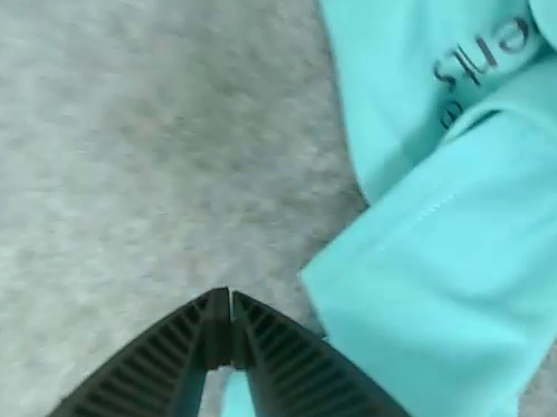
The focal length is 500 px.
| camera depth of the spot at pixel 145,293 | 24 cm |
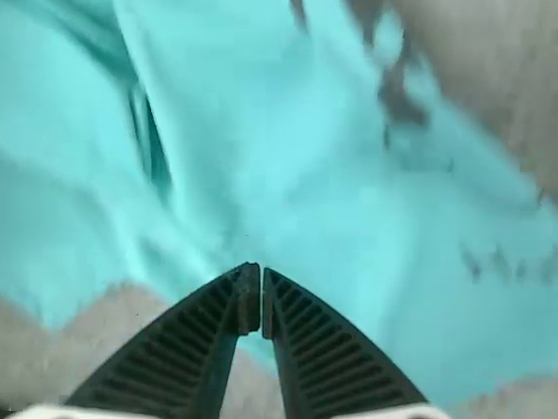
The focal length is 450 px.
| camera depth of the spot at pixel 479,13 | 16 cm |
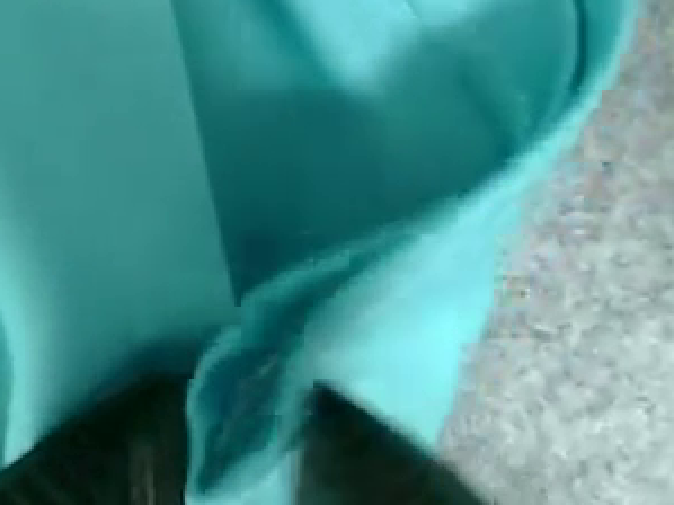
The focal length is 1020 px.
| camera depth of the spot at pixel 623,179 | 14 cm |
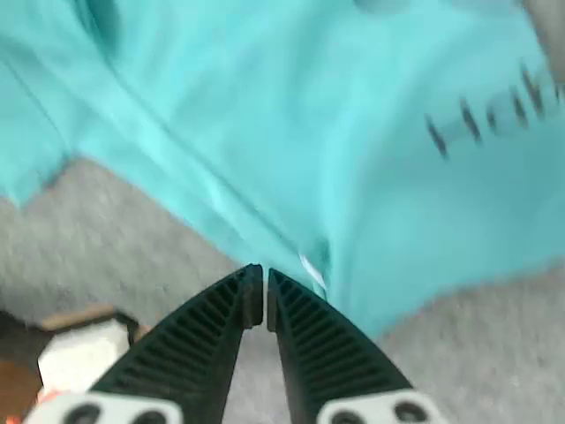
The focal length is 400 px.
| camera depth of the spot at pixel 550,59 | 16 cm |
